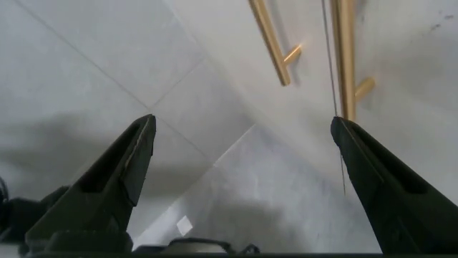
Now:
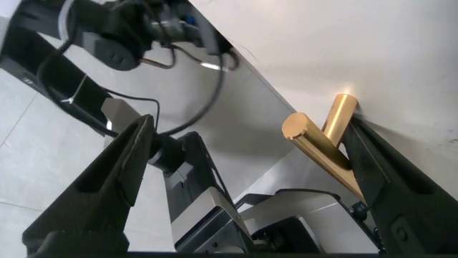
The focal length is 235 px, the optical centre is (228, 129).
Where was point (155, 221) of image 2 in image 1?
out of view
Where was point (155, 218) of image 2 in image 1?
out of view
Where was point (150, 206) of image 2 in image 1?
out of view
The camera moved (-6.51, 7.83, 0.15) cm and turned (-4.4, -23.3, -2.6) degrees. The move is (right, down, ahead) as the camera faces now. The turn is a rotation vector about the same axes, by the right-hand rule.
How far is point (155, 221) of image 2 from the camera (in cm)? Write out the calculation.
In image 1: out of view, so can't triangulate
Depth by eye ≈ 93.2 cm
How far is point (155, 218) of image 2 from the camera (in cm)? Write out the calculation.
In image 1: out of view, so can't triangulate
Depth by eye ≈ 93.0 cm
